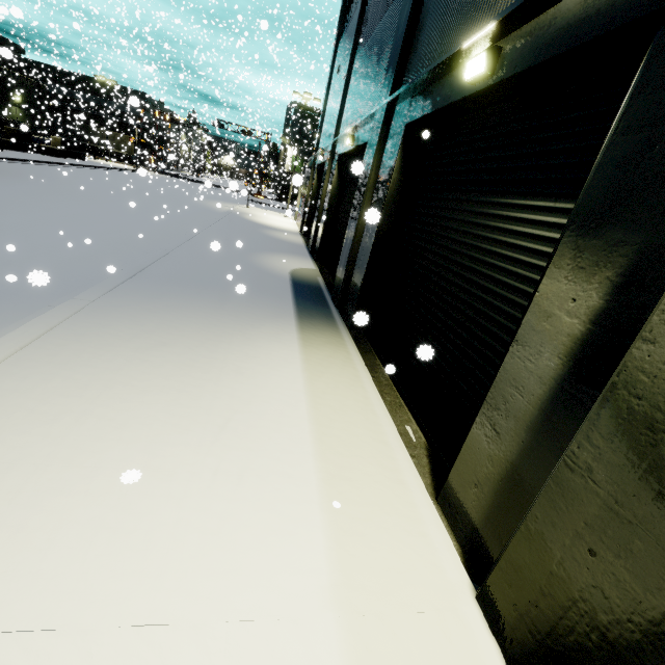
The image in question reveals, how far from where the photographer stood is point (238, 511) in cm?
295

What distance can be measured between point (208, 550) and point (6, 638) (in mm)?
1134

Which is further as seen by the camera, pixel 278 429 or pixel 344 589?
pixel 278 429

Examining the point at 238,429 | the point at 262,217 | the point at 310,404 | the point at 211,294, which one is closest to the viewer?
the point at 238,429

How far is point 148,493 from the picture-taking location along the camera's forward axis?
292 cm

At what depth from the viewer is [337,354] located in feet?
20.9

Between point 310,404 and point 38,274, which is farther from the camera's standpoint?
point 310,404

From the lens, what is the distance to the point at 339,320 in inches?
325

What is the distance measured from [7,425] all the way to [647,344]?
5.13 m

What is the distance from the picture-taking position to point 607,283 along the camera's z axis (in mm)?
2291

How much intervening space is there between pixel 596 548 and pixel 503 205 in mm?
3466

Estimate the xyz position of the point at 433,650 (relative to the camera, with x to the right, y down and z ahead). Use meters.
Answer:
(0.71, 2.23, 2.33)

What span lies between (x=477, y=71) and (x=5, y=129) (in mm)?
41621

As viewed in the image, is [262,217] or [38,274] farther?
[262,217]

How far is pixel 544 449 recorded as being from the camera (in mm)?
2559

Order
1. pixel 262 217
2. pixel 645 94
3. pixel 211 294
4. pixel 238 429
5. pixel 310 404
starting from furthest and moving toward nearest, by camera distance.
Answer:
1. pixel 262 217
2. pixel 211 294
3. pixel 310 404
4. pixel 238 429
5. pixel 645 94

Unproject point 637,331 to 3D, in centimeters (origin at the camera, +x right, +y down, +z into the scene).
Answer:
(189, 0, 206)

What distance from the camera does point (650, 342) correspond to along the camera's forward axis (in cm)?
180

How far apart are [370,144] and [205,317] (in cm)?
576

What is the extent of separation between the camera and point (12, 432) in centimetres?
315

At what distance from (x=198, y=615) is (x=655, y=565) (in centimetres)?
265

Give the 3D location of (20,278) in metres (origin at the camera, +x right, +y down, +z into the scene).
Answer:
(-6.43, -1.10, 6.84)

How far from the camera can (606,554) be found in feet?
6.09
